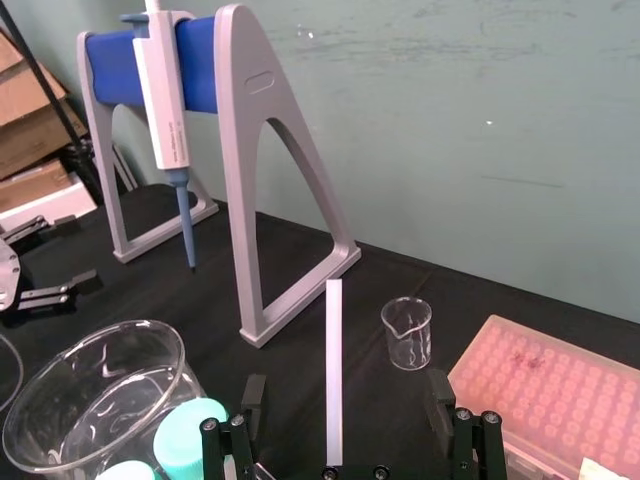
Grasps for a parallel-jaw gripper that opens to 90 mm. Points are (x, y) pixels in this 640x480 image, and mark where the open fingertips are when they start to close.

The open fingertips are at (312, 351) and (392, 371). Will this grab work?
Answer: No

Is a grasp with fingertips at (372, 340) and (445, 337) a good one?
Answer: Yes

